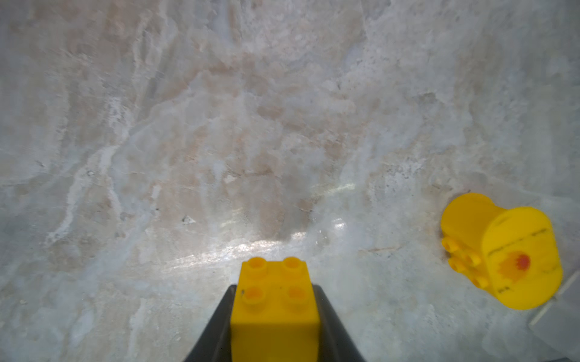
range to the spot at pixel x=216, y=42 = 128 mm
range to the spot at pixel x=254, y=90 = 132 mm
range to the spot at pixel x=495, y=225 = 114 mm
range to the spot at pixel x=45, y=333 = 168 mm
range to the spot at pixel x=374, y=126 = 135 mm
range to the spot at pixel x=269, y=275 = 88 mm
